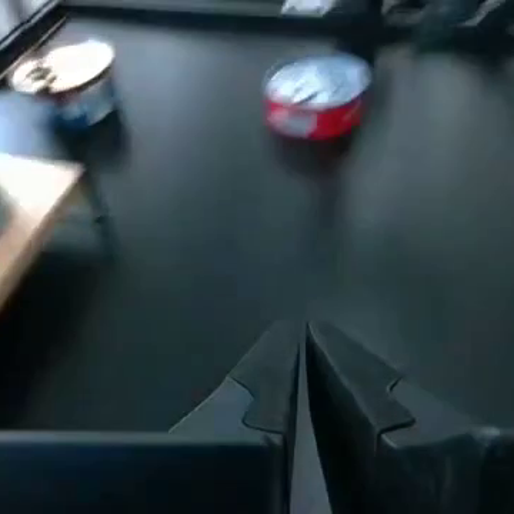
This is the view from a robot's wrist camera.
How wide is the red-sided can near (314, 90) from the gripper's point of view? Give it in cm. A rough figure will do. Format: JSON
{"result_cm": 8}
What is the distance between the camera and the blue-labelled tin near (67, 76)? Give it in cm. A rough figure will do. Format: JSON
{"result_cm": 40}
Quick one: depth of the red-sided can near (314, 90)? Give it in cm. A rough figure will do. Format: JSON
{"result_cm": 39}
